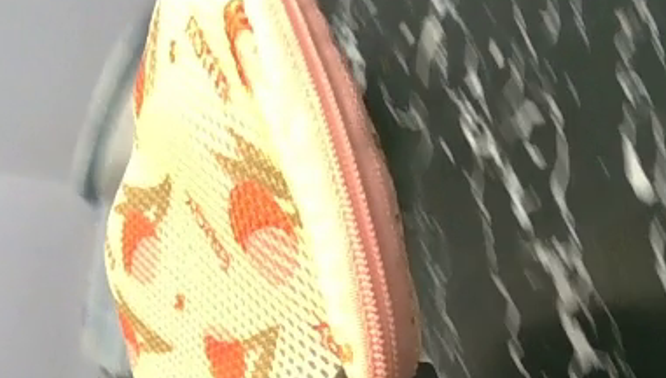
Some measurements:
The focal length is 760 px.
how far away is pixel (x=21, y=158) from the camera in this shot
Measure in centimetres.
97.1 centimetres
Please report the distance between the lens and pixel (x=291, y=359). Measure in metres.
0.162 metres
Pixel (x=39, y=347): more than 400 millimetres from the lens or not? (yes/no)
yes
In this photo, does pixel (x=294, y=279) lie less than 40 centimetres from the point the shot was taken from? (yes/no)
yes
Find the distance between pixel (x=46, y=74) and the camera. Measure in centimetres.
84.9 centimetres
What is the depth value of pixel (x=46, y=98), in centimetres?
88.2 centimetres
